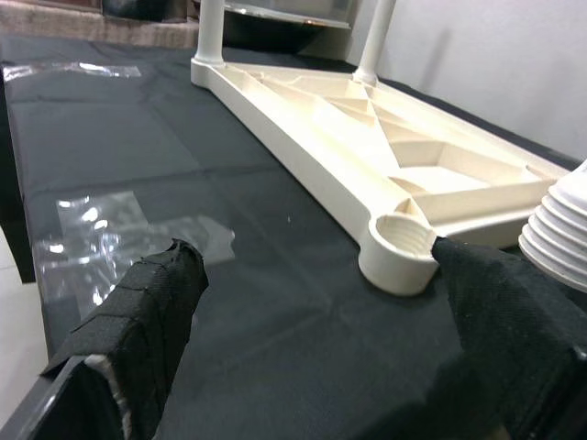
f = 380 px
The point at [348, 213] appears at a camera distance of 32.1 cm.
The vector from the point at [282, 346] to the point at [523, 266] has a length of 16.3 cm.
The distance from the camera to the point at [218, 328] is 22.0 cm.
